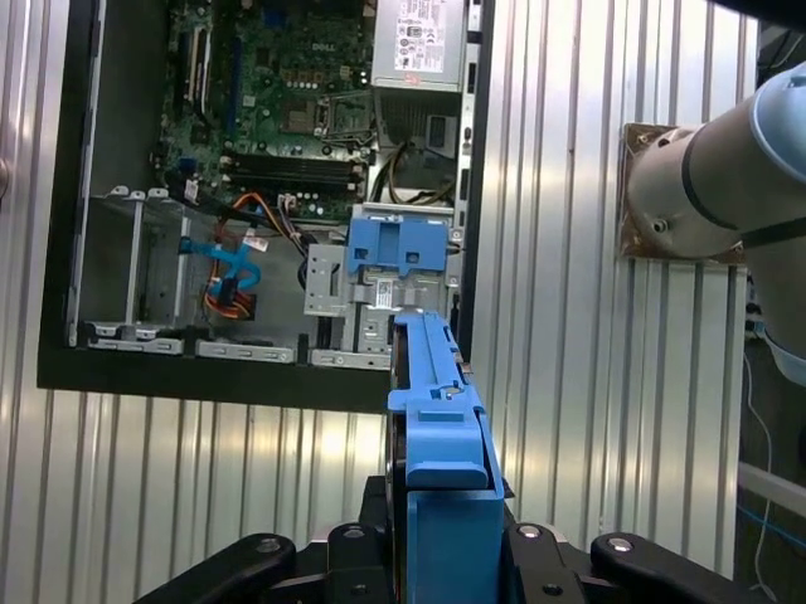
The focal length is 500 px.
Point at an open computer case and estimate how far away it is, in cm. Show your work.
Pixel: (271, 360)
Edge pixels: (56, 180), (478, 210)
Apparent size = √((478 − 56)² + (210 − 180)²) = 423 px
Physical size ≈ 35.4 cm
Depth = focal length × physical size ÷ apparent size = 500 × 35.4 ÷ 423 = 41.8 cm
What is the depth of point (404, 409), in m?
0.13
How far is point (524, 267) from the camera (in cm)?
59.1
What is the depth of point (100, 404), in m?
0.58
